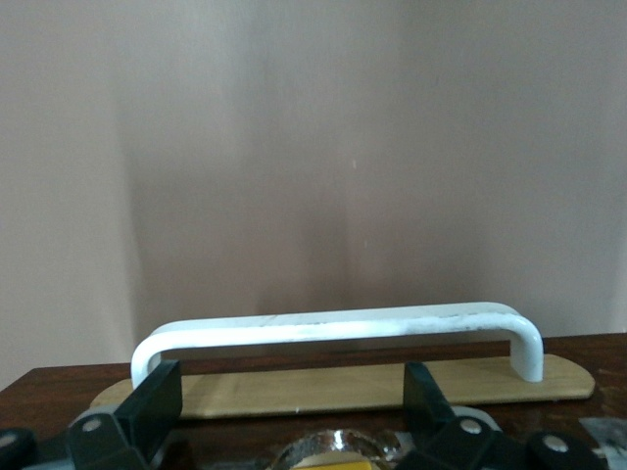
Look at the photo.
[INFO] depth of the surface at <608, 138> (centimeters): 27.1
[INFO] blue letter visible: No
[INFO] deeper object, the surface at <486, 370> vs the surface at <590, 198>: surface at <590, 198>
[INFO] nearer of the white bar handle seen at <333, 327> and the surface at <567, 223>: white bar handle seen at <333, 327>
